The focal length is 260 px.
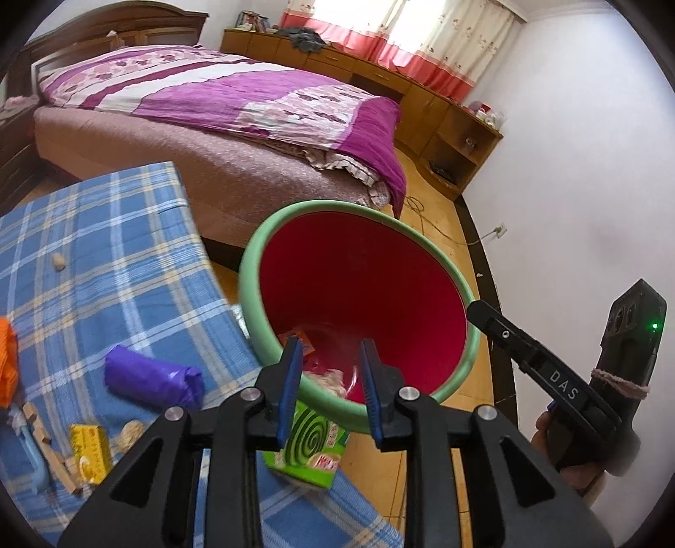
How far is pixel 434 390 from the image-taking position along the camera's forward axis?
201 mm

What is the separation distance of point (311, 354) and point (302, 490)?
0.881 feet

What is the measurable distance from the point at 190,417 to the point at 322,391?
4.54 inches

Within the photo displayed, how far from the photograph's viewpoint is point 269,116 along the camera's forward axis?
0.568 m

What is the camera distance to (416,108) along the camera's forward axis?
2.160 metres

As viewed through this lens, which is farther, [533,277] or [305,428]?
[533,277]

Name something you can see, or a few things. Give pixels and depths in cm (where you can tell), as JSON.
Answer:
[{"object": "table", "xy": [106, 253]}, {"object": "red bin", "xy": [363, 274], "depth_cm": 37.3}, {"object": "yellow box", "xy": [91, 453]}, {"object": "purple wrapper", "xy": [152, 377], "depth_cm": 12.3}, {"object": "bed", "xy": [220, 93]}]

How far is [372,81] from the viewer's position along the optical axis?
2.143 metres

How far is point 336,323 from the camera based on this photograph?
0.449 m

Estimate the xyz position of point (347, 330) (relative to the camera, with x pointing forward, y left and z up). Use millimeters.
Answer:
(452, -23, -92)

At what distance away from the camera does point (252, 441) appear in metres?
0.062

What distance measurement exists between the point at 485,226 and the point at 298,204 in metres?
1.733

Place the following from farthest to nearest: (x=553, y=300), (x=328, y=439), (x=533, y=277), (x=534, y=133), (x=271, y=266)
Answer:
(x=534, y=133)
(x=533, y=277)
(x=553, y=300)
(x=271, y=266)
(x=328, y=439)

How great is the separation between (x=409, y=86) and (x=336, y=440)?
2971 millimetres

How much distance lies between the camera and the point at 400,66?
86.11 inches

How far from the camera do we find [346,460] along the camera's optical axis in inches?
23.46

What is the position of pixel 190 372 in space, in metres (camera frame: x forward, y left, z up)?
(0.139, 0.092, -0.059)

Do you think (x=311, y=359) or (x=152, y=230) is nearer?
(x=152, y=230)
